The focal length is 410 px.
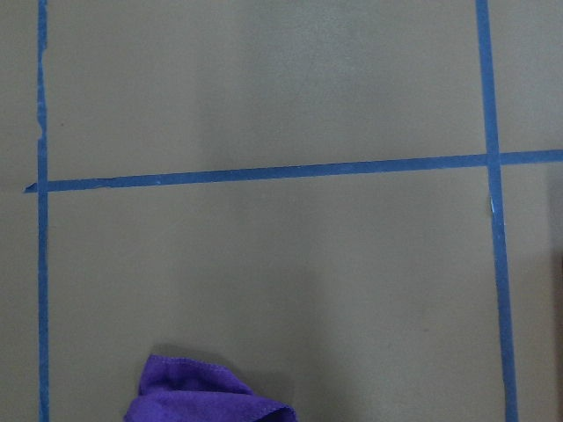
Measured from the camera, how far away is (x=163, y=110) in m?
0.368

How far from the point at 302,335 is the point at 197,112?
0.708 ft

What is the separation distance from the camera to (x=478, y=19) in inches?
13.42

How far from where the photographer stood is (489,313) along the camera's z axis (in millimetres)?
330

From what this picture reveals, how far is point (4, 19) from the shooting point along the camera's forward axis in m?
0.390

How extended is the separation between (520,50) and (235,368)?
360mm

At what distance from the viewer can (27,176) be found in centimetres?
38.0

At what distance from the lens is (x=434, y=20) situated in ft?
1.131

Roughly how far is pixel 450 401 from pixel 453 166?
192mm

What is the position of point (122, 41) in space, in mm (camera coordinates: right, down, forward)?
(-148, -155, 376)

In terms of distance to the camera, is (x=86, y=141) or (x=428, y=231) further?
(x=86, y=141)

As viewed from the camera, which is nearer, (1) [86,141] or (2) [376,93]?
(2) [376,93]

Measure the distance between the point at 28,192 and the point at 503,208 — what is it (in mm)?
421

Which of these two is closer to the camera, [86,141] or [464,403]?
[464,403]

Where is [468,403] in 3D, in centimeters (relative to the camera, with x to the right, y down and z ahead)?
(15.0, 15.7, 32.8)

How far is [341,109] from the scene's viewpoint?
35.0 centimetres

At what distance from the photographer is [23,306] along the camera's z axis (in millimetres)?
375

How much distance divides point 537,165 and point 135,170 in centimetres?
34.2

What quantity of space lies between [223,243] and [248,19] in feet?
0.657

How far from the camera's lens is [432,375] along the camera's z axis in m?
0.332

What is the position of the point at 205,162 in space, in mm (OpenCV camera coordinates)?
(-69, -42, 362)
